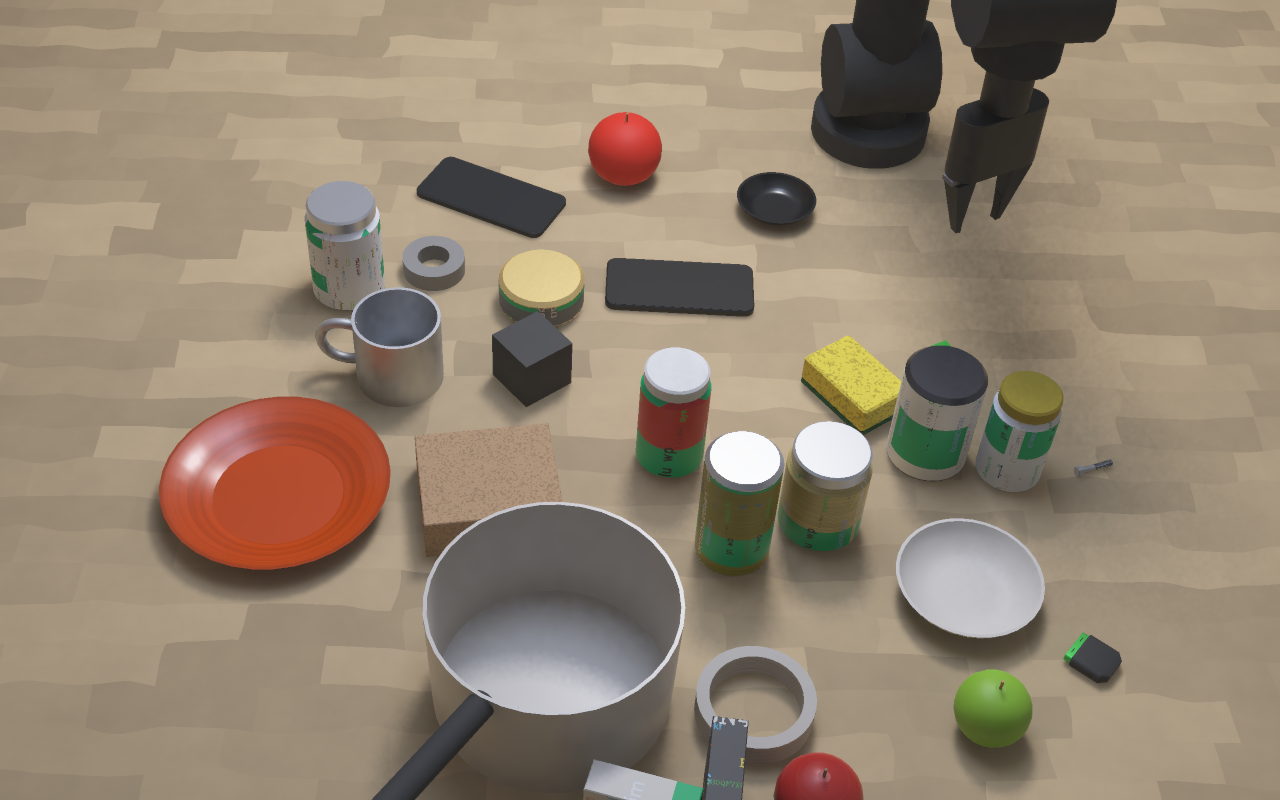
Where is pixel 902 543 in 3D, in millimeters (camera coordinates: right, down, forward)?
(233, 127, 1455)

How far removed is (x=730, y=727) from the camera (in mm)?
1220

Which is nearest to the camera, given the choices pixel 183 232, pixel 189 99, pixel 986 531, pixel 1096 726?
pixel 1096 726

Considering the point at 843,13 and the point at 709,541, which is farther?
the point at 843,13

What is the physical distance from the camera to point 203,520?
1.421 metres

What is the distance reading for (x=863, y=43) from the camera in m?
1.744

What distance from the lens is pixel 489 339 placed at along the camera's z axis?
160.5 centimetres

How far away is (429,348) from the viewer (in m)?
1.504

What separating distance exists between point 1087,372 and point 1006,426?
0.703 ft

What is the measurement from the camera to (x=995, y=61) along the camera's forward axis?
1386 mm

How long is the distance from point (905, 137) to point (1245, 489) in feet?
1.773

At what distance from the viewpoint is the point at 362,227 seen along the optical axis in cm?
155.3

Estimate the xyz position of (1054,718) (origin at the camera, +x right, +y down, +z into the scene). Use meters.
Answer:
(0.338, 0.260, 1.338)

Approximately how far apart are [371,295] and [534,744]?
1.649 feet

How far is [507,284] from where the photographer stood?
160.9cm

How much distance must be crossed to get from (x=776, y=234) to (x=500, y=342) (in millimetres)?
366

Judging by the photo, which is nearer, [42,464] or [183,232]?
[42,464]

